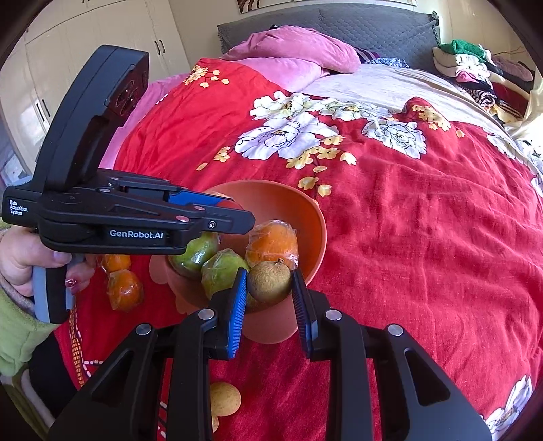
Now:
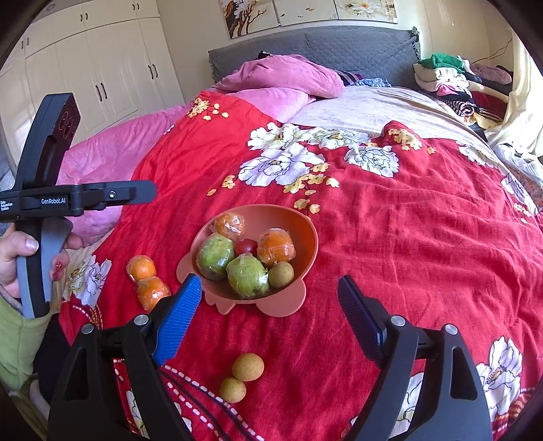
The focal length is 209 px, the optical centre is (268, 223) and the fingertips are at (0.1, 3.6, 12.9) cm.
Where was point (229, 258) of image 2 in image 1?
[209, 254]
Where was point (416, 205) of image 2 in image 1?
[451, 196]
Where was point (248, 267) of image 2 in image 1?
[226, 270]
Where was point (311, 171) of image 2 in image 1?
[322, 144]
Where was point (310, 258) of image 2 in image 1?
[316, 259]
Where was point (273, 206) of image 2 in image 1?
[272, 183]
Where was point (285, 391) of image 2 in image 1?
[266, 431]
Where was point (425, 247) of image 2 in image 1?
[462, 255]
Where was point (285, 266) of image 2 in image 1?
[277, 271]
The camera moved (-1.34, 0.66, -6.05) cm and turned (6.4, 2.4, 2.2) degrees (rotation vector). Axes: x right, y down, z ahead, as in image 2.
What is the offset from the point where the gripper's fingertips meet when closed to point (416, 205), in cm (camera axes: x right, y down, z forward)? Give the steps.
Same point in image 1: (451, 196)
Lens distortion: too large to triangulate
Depth ≈ 21.8 cm
Right of the camera ≈ 19.0 cm
Down from the camera ≈ -2.4 cm
Offset = (right, down, depth) - fingertips = (19.0, -2.4, 21.8) - (0.1, 3.6, 12.9) = (18.9, -6.0, 8.9) cm
Is that point where the fingertips would close? no
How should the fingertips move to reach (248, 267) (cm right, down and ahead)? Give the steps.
Same point in image 1: (226, 270)
Lens distortion: small
Without the rotation = (226, 270) rotated by (-6.4, -2.4, -2.2) degrees = (218, 298)
Disparity in y = 298 - 267 = 31 px
Pixels from centre = 298 - 223 = 75 px
Depth = (focal length × move down - pixels from centre × move ahead) / disparity = (209 × 0.66 - 75 × (-6.05)) / 31 = (137.94 - (-453.75)) / 31 = 591.69 / 31 = 19.1 cm
Right of the camera = (x - centre x) × depth / focal length = (248 - 268) × 19.1 / 209 = -1.8 cm
Down from the camera = (y - centre y) × depth / focal length = (267 - 223) × 19.1 / 209 = 4.0 cm
Offset = (right, down, depth) - fingertips = (-1.8, 4.0, 19.1) - (0.1, 3.6, 12.9) = (-1.9, 0.4, 6.2) cm
Is that point where the fingertips would close? no
